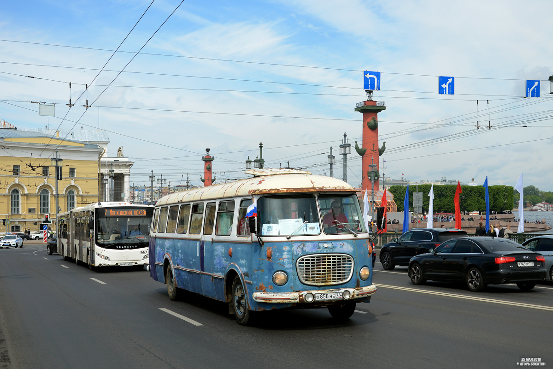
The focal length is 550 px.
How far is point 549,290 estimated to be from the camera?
46.5 ft

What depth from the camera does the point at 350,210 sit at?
9.27 meters

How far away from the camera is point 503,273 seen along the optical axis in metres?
13.4

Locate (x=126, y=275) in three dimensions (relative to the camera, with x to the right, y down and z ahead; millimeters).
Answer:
(-5641, 3395, 20531)

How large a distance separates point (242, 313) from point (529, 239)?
1162cm

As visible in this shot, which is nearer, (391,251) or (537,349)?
(537,349)

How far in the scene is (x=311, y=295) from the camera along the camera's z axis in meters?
8.40

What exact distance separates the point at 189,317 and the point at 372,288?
3.62m

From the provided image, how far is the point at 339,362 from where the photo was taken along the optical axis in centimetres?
669

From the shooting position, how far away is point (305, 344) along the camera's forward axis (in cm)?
779

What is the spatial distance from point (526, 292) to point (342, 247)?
7618mm

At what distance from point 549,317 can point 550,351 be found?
2965 millimetres

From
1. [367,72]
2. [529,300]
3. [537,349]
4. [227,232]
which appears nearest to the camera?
[537,349]

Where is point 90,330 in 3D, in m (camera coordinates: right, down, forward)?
(-3.12, 2.45, 9.16)

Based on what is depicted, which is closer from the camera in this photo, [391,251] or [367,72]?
[391,251]

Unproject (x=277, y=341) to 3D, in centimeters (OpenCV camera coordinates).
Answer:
(2, 230, 805)

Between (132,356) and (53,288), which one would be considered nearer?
(132,356)

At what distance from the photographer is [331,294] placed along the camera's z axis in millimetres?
8539

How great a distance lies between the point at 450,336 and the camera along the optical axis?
26.8ft

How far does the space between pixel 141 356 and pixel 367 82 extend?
85.3 ft

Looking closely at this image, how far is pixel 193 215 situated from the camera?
11.7 m

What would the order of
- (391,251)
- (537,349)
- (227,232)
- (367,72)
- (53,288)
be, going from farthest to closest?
1. (367,72)
2. (391,251)
3. (53,288)
4. (227,232)
5. (537,349)

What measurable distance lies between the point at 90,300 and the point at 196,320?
14.1 feet
